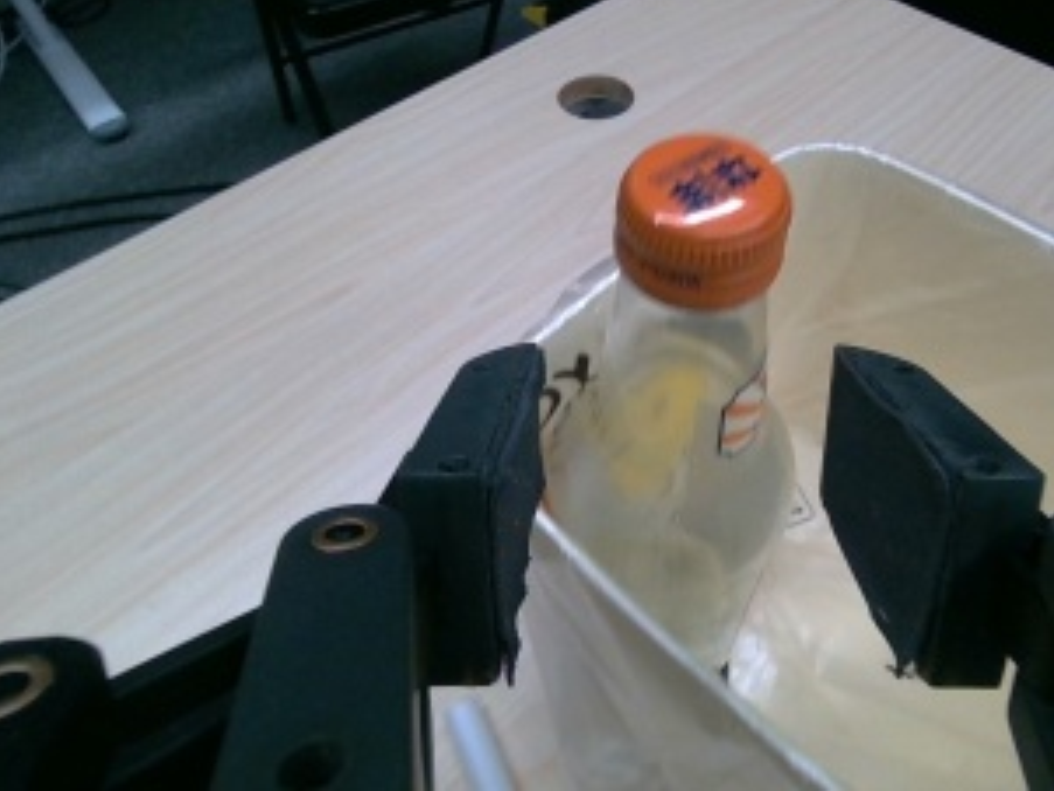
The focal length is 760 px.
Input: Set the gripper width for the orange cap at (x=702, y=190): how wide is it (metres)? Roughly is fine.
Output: 0.03m.
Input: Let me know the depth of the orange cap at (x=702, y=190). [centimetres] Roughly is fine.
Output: 12cm.
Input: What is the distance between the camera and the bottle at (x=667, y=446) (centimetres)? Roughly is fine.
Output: 15cm.
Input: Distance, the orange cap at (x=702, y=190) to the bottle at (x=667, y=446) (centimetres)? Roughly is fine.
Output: 5cm.
